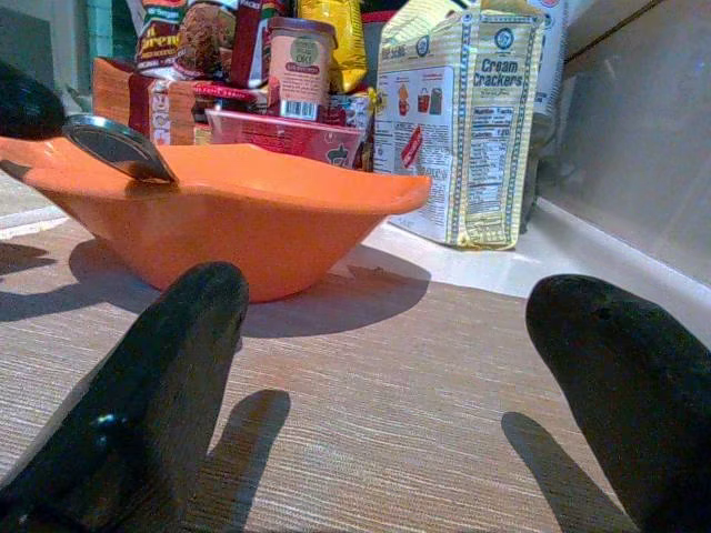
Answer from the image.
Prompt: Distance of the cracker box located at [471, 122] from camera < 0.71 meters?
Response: Yes

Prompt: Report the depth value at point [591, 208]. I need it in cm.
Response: Maybe 36.8 centimeters.

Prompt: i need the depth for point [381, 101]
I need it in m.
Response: Looks like 0.413 meters.

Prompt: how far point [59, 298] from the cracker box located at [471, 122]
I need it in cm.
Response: Close to 28.1 centimeters.

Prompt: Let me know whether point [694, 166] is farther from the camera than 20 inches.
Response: No

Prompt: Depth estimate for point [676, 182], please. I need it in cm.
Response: Around 24.5 centimeters.

